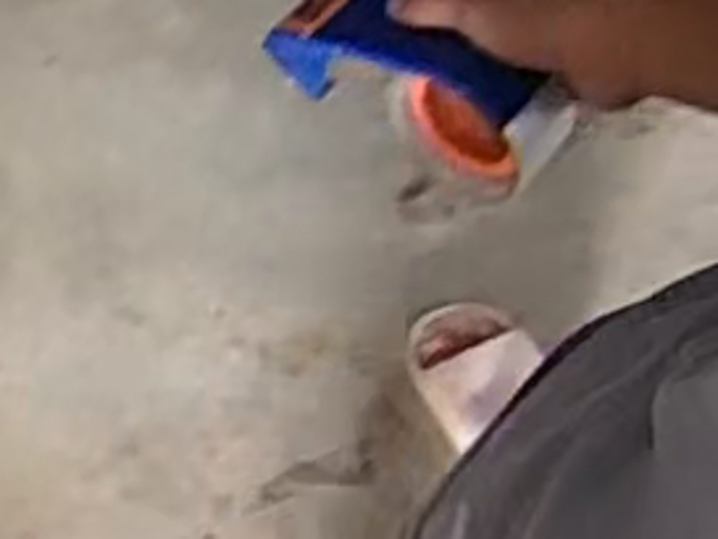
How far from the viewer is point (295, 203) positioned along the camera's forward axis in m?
1.531

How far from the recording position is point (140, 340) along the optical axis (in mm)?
1499

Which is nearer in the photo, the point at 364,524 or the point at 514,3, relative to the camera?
the point at 514,3

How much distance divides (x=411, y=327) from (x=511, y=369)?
107 mm

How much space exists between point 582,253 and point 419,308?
0.160 metres

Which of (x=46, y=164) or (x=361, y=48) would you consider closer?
(x=361, y=48)

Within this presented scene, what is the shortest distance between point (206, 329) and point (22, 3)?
35.9 centimetres

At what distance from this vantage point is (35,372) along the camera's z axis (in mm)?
1480

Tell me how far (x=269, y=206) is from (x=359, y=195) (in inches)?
3.31

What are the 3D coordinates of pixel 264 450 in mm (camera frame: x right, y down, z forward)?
(-85, 162, 1478)

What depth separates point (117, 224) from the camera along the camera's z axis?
4.956 ft

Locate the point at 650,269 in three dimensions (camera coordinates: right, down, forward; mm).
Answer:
(269, -1, 1533)

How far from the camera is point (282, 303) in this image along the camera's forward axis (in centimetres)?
152.1

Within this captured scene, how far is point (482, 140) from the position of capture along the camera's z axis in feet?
2.770

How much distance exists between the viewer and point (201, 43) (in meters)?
1.550

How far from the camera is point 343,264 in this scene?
1.529 m

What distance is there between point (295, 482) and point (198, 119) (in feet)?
1.146

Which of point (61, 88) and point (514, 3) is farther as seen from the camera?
point (61, 88)

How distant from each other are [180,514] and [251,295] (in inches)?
8.30

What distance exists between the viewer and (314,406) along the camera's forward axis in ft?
4.903

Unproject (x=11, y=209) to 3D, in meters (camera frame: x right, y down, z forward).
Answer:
(-0.319, -0.055, 1.494)
